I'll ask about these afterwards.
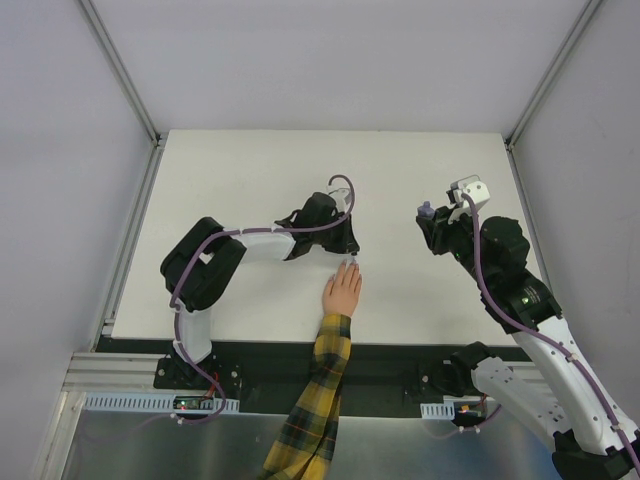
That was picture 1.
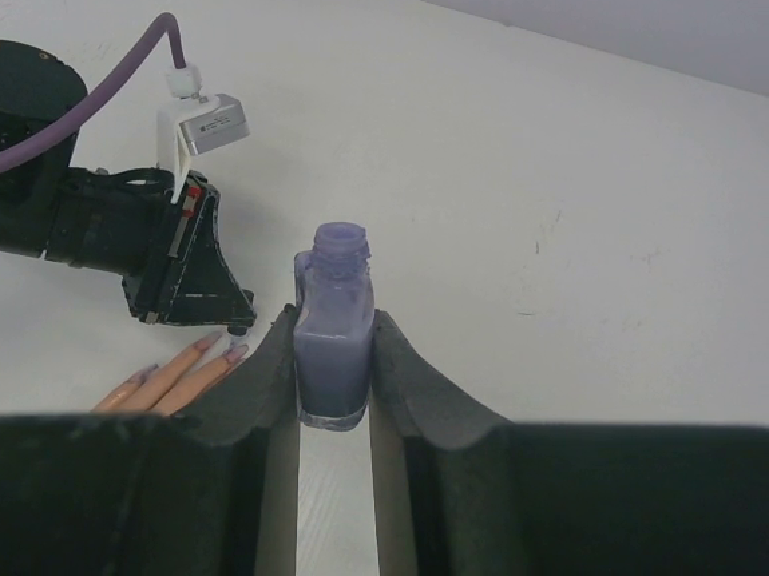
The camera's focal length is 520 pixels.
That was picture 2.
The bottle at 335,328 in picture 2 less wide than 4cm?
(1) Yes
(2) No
1
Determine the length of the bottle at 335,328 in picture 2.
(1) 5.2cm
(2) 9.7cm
1
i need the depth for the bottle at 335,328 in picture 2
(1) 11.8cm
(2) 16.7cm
1
